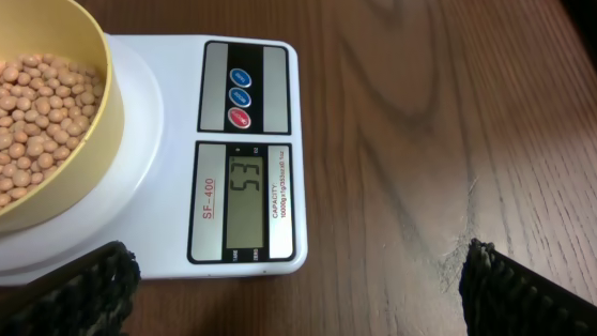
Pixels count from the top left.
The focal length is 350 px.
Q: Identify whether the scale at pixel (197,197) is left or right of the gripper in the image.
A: left
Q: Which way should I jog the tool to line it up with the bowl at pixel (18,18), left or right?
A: left
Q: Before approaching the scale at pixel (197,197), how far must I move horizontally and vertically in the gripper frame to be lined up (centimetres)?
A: 5.6cm left; 3.7cm down
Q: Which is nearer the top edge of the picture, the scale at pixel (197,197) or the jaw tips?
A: the scale at pixel (197,197)
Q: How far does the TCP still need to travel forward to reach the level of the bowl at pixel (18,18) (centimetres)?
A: 11.3cm
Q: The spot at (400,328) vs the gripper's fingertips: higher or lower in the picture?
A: lower
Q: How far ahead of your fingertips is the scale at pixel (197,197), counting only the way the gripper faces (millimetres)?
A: 85mm
